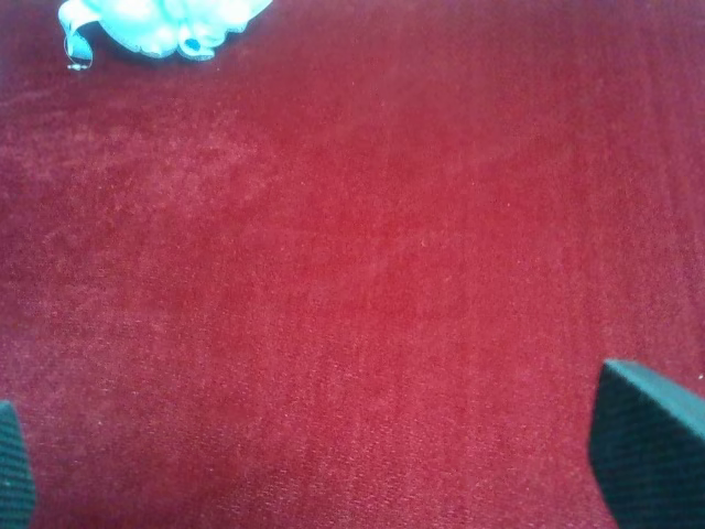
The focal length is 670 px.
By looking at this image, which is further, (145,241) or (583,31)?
(583,31)

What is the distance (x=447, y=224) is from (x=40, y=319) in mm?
260

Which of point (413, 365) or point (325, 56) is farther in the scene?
point (325, 56)

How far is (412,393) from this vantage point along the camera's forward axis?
37.9 cm

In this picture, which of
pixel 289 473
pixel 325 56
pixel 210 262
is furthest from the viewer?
pixel 325 56

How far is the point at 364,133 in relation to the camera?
488 millimetres

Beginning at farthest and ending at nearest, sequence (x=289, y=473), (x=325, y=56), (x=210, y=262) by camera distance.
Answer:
(x=325, y=56) → (x=210, y=262) → (x=289, y=473)

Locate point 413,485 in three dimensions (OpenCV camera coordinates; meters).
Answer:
(0.028, 0.108, 0.353)

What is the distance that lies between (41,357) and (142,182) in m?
0.138

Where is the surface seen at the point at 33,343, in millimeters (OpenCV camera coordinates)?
(-193, 38, 406)

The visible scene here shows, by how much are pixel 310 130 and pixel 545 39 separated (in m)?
0.205

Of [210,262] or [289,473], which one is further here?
[210,262]

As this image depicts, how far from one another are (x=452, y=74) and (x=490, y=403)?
268mm

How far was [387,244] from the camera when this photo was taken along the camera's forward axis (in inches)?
17.16

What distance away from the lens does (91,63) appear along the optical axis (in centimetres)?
54.1

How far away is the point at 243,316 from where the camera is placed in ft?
1.347

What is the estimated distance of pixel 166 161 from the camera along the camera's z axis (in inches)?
18.92

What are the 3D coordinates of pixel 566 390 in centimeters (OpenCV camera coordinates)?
(11.5, 6.2, 37.7)

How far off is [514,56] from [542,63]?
0.85 inches

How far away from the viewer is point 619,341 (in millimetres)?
393

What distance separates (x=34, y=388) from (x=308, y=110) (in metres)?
0.264

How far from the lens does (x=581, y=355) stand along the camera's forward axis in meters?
0.388

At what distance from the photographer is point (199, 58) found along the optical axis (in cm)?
53.5
